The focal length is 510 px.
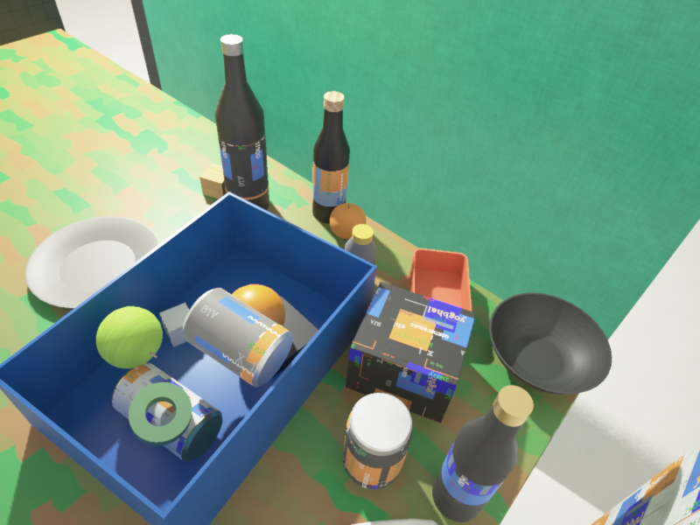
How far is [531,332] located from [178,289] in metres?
0.534

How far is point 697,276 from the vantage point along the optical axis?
2.053 meters

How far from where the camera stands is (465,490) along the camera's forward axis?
524 mm

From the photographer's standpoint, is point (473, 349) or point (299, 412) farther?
point (473, 349)

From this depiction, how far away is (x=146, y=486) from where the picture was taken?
590 millimetres

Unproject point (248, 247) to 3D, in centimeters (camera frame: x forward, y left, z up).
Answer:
(83.2, 16.6, 2.5)

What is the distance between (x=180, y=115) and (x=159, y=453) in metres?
0.761

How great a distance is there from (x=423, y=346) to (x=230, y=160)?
17.22 inches

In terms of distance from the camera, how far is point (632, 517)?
80.0cm

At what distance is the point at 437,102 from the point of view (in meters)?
1.024

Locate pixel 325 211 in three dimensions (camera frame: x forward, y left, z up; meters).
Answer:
(0.895, 0.042, 0.089)

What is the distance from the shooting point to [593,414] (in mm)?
1607

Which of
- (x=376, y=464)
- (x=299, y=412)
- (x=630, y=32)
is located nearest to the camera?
(x=376, y=464)

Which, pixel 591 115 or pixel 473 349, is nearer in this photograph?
pixel 473 349

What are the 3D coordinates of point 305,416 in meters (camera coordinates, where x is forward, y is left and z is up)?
(0.663, 0.057, -0.200)

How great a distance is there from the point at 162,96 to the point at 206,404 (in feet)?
2.718

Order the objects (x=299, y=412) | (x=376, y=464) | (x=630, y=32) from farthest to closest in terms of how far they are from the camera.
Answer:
(x=630, y=32), (x=299, y=412), (x=376, y=464)

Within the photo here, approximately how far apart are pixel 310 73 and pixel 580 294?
0.784 meters

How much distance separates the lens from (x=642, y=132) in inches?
31.54

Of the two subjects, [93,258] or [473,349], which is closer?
[473,349]

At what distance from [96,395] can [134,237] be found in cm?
28.3

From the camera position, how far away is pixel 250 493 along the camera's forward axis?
0.594 metres

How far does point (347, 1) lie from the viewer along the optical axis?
40.80 inches
